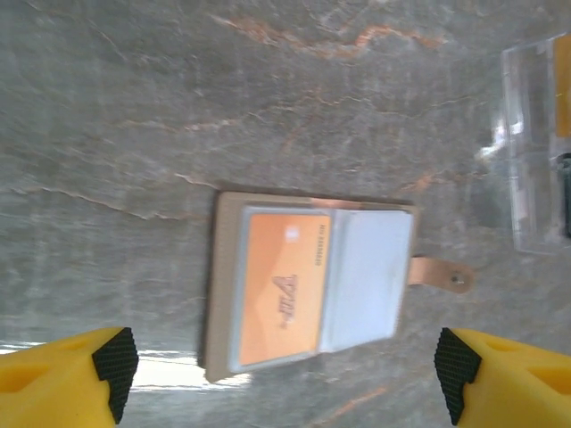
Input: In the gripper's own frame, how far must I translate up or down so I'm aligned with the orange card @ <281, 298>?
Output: 0.060 metres down
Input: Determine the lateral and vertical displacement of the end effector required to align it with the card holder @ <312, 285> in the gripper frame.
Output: 0.016 metres to the right, then 0.060 metres down
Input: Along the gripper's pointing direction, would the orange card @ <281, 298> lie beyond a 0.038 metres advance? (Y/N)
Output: Y
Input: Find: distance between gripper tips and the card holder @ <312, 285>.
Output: 0.122 metres
